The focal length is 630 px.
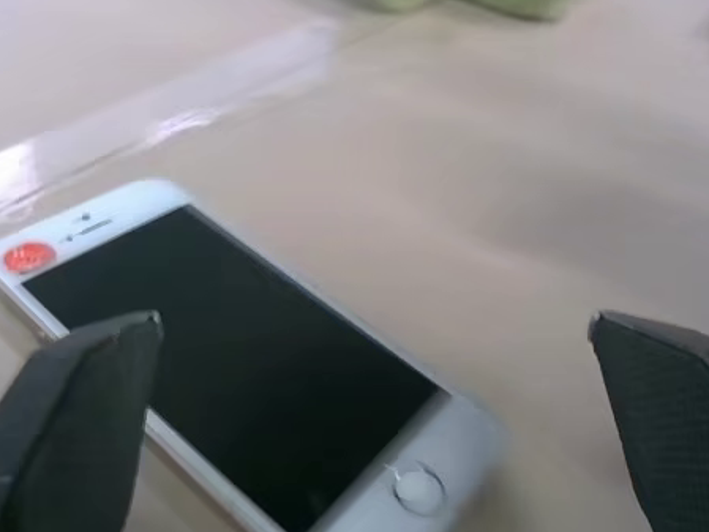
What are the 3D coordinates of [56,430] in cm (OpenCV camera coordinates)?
(-3.1, 1.7, 6.1)

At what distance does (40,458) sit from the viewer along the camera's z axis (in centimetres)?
5.9

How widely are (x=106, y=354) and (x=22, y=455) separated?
0.02 m

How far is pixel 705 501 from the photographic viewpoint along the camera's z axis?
7.2 centimetres

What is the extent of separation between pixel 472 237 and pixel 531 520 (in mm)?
89

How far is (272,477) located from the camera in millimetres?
122

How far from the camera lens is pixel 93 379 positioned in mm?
71

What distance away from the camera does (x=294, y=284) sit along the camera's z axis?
0.537ft

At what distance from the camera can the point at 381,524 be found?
11.8cm

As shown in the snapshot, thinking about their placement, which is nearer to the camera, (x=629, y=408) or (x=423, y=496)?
(x=629, y=408)

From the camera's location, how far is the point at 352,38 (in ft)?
0.92

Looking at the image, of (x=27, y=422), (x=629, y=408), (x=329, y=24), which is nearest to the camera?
(x=27, y=422)

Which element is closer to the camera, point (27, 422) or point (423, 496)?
point (27, 422)

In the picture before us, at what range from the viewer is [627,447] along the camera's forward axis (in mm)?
91

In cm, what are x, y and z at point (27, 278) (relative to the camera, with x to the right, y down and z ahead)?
(-8.0, 0.3, 14.9)

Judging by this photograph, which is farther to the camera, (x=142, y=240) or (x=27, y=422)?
(x=142, y=240)

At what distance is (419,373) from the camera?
14.7 cm

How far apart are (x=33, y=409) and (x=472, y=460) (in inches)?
3.76

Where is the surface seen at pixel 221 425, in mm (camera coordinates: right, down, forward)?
(-28, 34, 128)

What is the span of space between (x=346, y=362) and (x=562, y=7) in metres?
0.25

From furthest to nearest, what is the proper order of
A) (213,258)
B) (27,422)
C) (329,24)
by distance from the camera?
(329,24)
(213,258)
(27,422)

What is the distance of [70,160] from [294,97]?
0.09 metres
